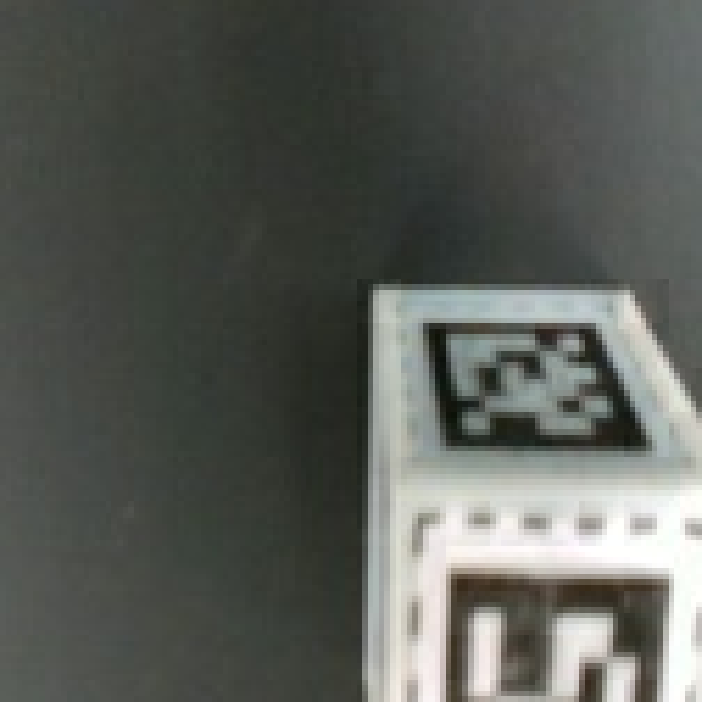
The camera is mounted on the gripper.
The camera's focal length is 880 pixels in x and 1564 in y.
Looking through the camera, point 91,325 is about 10.6 cm away.
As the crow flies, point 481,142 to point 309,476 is 3.1 cm.
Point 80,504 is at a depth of 11.1 cm.
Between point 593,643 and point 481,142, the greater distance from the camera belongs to point 481,142.
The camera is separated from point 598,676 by 8.2 cm.
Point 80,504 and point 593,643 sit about 6.4 cm from each other.
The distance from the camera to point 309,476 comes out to 11.0 cm.
